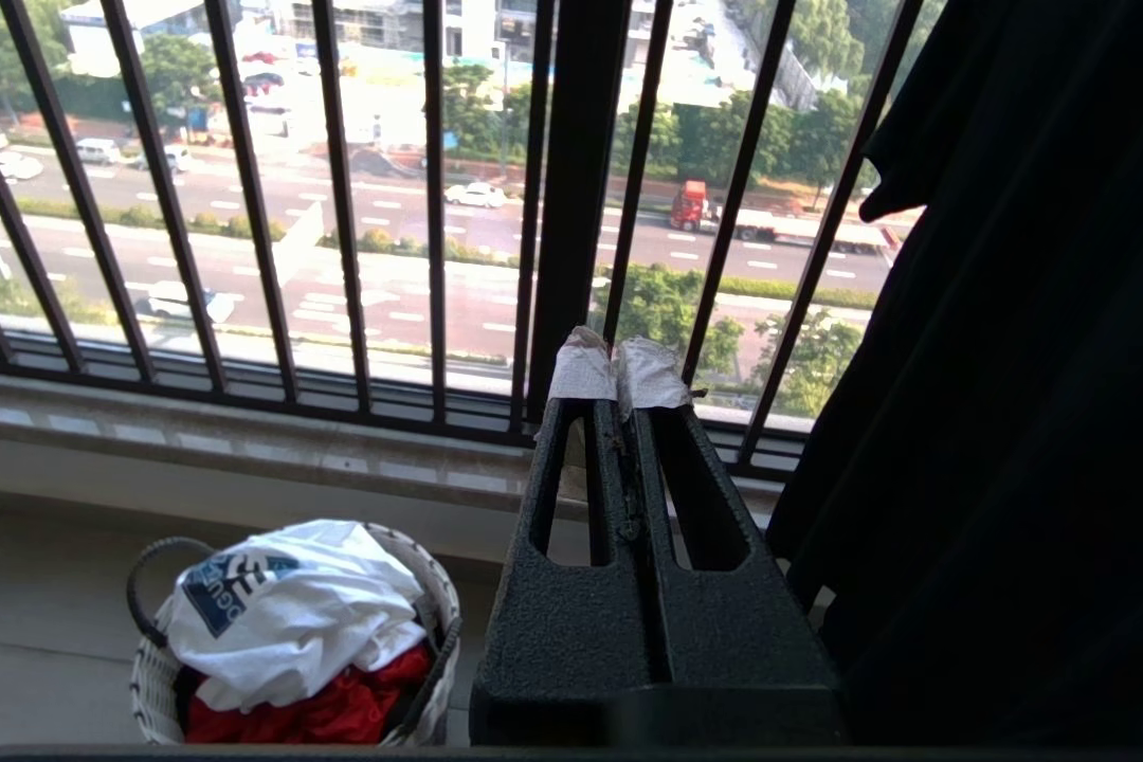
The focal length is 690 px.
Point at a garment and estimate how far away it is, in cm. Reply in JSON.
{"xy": [300, 614], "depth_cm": 76.7}
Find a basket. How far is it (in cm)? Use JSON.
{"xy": [156, 687], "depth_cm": 81.8}
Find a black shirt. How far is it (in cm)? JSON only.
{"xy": [1040, 422], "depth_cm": 41.0}
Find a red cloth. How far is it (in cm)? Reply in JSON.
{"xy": [321, 714], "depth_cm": 75.1}
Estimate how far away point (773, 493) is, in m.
1.160
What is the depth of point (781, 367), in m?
1.028
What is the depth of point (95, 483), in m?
1.245
